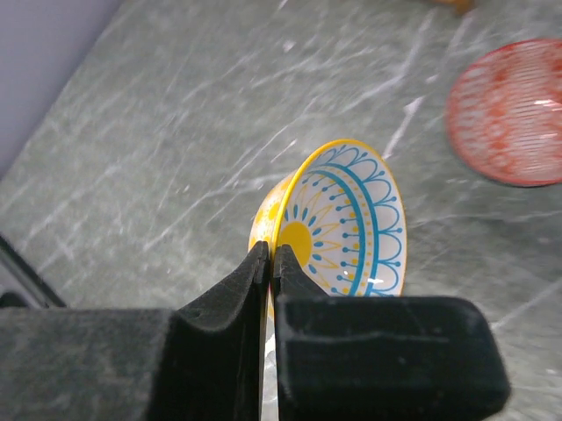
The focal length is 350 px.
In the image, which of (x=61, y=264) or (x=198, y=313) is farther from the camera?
(x=61, y=264)

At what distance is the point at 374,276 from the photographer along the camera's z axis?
0.218m

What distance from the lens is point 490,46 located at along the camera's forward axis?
1.180 feet

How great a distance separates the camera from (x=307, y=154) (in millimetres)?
391

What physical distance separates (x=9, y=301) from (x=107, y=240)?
0.164 m

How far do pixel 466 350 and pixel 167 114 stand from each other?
19.44 inches

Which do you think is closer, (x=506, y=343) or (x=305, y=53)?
(x=506, y=343)

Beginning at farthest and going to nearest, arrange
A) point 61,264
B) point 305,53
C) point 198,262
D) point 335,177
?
point 61,264 → point 305,53 → point 198,262 → point 335,177

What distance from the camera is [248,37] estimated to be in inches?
18.10

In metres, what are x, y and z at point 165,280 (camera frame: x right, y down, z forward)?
(-0.144, 0.085, 0.407)

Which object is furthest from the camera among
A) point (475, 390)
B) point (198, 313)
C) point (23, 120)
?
point (23, 120)

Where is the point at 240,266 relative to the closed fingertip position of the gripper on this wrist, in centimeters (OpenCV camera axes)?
(-1.2, 0.2, -3.7)

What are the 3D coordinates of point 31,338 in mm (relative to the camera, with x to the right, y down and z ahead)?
(-24, 12, 32)

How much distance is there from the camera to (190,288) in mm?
394

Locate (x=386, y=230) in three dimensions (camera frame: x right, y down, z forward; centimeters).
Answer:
(6.2, 1.4, 21.4)

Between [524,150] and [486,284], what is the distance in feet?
0.401

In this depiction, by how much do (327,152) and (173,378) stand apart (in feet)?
0.504

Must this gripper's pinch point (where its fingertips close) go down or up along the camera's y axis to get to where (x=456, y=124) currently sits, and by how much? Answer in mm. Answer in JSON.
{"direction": "up", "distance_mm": 86}

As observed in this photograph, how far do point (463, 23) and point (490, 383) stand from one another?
0.443 m

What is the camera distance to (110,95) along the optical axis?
0.512 m

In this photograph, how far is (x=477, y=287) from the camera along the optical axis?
1.015 feet

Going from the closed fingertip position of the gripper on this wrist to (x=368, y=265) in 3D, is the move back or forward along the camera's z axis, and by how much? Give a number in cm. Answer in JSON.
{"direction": "forward", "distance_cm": 6.9}

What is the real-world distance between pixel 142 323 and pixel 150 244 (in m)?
0.423

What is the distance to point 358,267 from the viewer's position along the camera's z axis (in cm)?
21.9

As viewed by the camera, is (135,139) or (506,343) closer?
(506,343)

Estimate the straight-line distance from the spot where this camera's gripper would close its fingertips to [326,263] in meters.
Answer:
0.074

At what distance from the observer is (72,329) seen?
0.108ft
